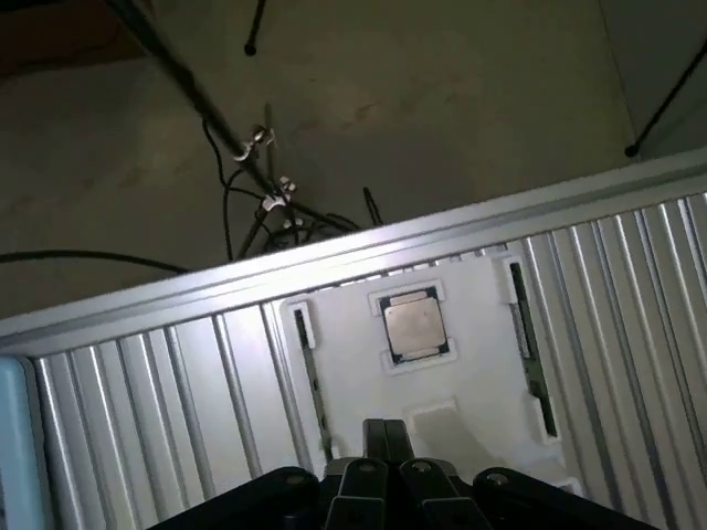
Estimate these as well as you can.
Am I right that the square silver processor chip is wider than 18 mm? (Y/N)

Y

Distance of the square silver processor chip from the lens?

~332 mm

